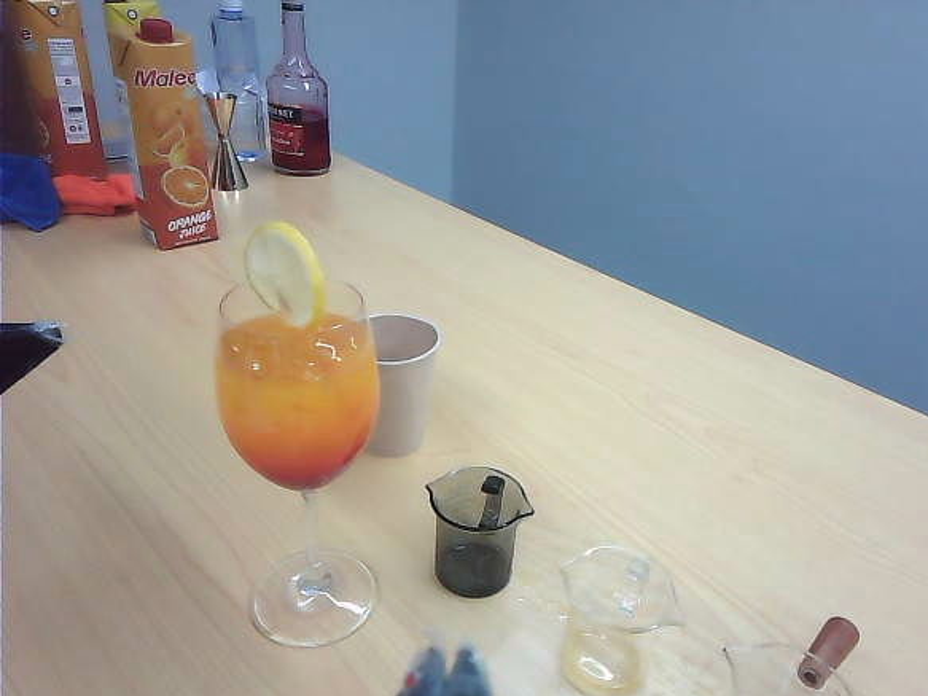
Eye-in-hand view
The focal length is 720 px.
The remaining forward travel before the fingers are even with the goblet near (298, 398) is 213 millimetres.
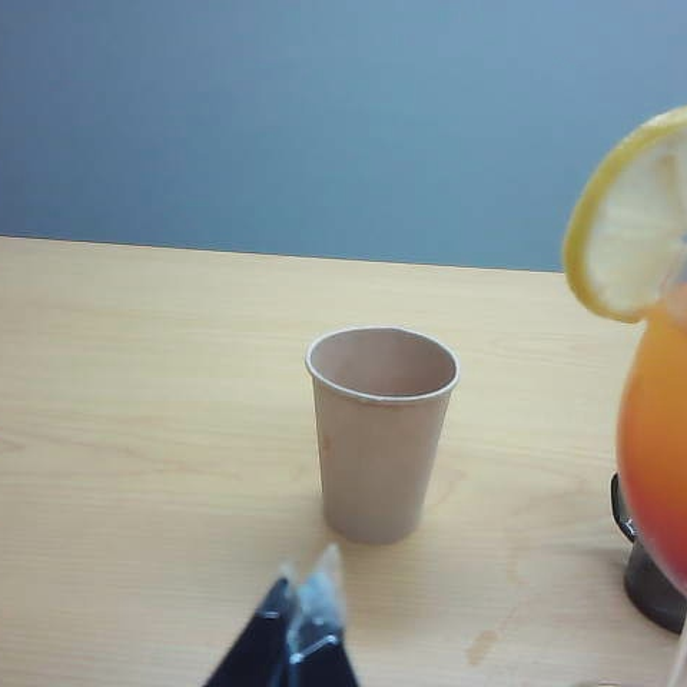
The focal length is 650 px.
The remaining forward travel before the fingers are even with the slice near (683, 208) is 84 millimetres.
